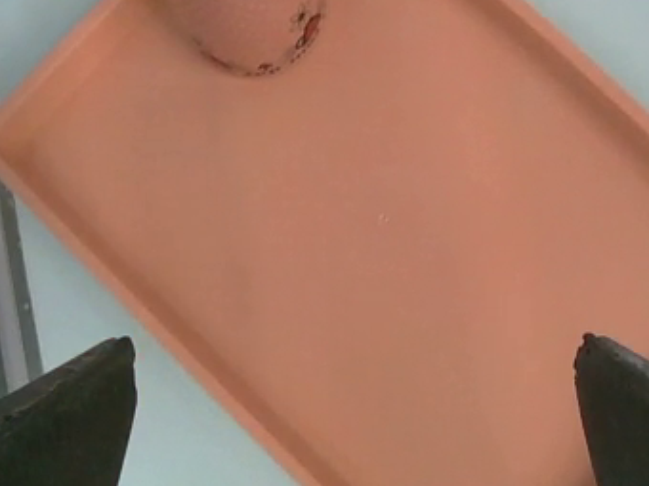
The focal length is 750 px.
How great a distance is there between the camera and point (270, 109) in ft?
1.219

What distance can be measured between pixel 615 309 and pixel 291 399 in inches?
6.32

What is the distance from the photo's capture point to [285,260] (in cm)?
36.6

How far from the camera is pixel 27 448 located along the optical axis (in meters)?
0.103

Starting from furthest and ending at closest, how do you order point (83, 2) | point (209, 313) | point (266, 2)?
point (83, 2), point (209, 313), point (266, 2)

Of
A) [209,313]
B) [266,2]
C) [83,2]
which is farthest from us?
[83,2]

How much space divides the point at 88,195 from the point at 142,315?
0.238 feet

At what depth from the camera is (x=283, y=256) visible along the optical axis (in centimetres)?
36.6

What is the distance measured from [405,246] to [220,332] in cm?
10.0

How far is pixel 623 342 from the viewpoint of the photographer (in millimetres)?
342

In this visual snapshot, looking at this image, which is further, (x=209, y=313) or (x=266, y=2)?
(x=209, y=313)

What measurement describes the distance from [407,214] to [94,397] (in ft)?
0.816

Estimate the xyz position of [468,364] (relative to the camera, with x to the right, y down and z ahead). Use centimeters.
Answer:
(6.9, 5.8, 35.1)

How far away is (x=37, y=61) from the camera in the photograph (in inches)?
16.10

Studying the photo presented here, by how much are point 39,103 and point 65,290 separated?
0.314 ft

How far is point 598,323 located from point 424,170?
0.110 metres

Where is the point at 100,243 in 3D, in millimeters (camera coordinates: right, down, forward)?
(-110, 0, 373)

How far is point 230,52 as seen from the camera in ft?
1.118

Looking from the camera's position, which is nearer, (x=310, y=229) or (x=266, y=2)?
(x=266, y=2)

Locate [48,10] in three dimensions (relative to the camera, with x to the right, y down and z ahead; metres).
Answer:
(-0.147, -0.124, 0.410)

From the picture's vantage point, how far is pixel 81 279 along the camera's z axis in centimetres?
39.4

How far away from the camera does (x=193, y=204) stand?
1.228 feet
